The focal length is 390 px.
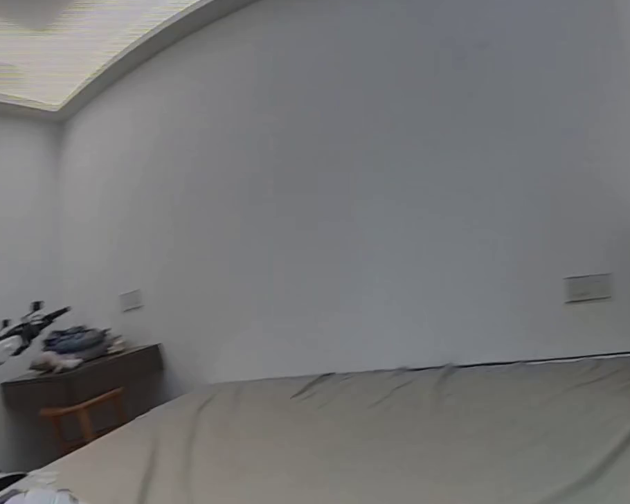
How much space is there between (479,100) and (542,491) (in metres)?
1.361

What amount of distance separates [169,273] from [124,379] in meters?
0.549

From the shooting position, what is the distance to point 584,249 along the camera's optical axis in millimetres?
1177

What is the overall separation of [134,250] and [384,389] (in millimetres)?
1567

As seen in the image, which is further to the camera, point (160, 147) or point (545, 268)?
point (160, 147)

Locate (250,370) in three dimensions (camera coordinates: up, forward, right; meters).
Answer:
(-0.515, 1.745, -0.310)

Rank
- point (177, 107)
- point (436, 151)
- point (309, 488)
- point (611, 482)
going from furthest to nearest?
point (177, 107), point (436, 151), point (309, 488), point (611, 482)

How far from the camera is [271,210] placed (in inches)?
67.26

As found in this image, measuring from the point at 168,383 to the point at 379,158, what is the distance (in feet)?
4.984

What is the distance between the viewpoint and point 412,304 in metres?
1.440

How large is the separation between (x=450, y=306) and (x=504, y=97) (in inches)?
32.82

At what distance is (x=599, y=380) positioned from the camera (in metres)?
0.860

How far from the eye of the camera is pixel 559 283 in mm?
1212

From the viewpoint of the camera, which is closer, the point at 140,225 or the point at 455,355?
the point at 455,355

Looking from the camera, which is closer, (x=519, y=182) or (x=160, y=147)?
(x=519, y=182)

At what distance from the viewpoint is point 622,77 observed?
3.728 feet

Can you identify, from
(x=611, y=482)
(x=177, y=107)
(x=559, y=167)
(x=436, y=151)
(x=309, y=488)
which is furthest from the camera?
(x=177, y=107)

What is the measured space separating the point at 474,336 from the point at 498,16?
1.321 meters

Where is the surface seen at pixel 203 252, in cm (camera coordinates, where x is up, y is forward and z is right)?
(1.6, 186.7, -53.0)

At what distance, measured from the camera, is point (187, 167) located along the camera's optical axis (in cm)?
193.2

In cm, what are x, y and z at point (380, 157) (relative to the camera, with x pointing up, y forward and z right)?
(37.1, 151.8, 23.5)

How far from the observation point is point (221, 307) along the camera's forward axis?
5.950ft

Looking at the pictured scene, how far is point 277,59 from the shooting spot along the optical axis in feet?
5.740
